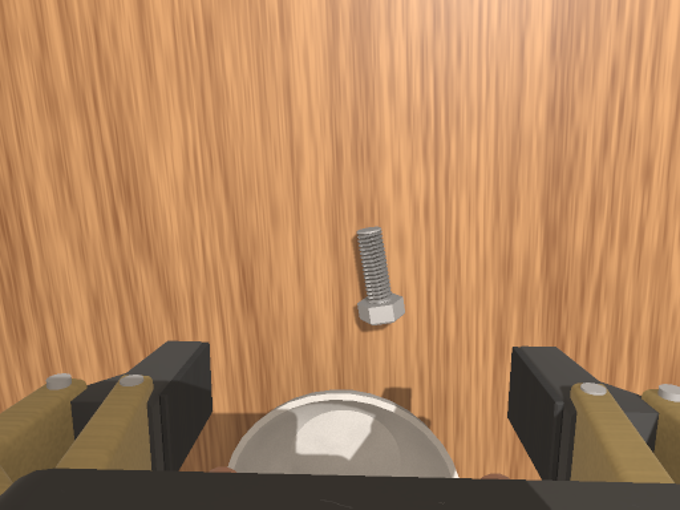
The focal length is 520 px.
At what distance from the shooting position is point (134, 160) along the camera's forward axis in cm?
24.6

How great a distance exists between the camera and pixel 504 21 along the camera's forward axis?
223 mm

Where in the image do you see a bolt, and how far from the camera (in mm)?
(377, 282), 237 mm

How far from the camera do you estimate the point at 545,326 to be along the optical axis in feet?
0.83

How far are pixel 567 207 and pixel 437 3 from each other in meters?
0.11

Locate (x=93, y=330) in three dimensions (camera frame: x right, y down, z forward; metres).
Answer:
(-0.126, 0.038, 0.267)

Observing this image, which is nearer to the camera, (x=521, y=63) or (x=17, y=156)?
(x=521, y=63)

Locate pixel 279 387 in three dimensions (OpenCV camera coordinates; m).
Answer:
(-0.031, 0.068, 0.268)

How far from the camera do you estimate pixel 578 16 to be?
220mm

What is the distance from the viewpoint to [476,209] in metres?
0.24

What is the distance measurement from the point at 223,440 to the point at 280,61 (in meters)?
0.19

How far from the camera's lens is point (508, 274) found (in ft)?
0.81

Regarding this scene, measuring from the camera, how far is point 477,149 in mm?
235

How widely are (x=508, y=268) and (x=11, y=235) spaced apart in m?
0.24

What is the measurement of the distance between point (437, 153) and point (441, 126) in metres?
0.01

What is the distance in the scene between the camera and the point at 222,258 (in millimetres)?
254

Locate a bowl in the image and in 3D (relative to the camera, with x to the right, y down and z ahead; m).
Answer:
[341,440], at (0.001, 0.095, 0.268)

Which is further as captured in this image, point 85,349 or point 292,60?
point 85,349

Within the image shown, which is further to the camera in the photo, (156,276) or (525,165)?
(156,276)
